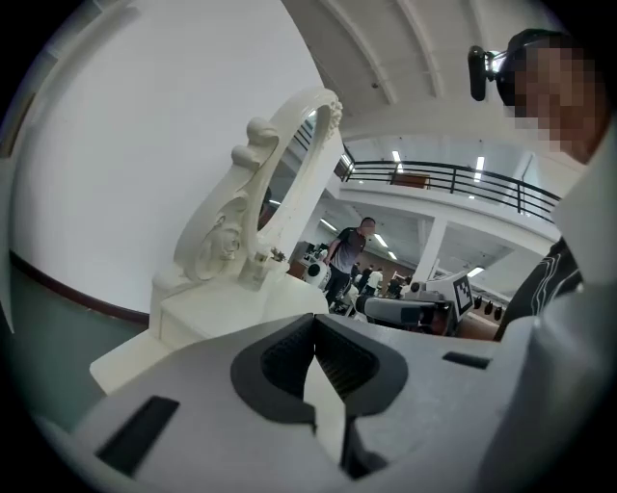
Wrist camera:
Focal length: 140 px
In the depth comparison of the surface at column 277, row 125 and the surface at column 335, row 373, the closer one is the surface at column 335, row 373.
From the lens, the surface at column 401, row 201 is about 249.0 cm away.
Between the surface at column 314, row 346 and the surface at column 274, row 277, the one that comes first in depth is the surface at column 314, row 346.
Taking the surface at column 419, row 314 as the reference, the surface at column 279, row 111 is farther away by 8.7 cm.
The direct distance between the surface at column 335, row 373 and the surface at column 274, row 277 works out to 49.3 cm.
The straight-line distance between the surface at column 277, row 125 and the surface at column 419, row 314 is 39.6 cm.
